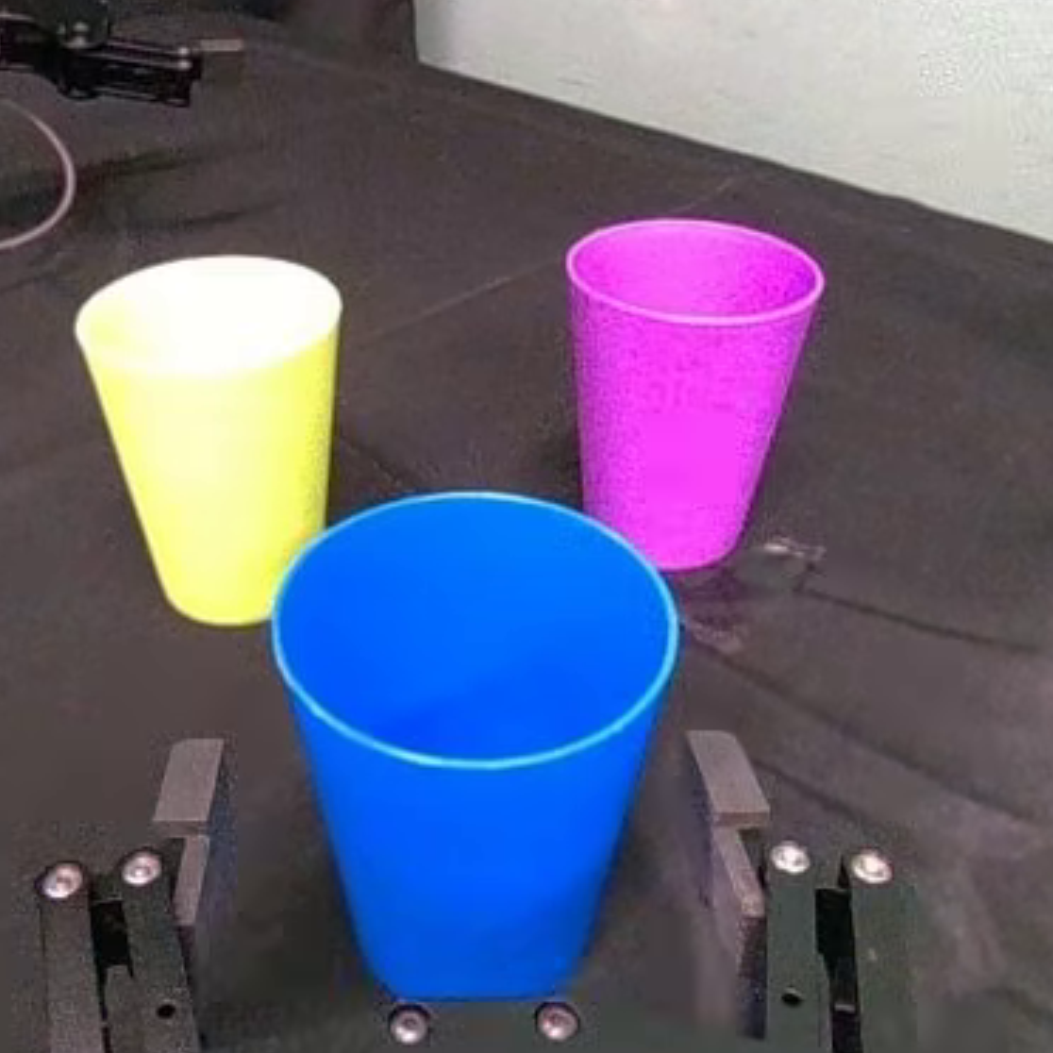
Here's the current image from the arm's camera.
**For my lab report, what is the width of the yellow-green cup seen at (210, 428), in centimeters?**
5.3 centimeters

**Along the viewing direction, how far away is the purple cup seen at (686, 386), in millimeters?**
271 millimeters

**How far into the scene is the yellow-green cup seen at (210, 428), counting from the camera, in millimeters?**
251 millimeters

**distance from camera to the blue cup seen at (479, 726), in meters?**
0.226 meters

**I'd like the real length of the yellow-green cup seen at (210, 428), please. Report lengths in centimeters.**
9.7 centimeters

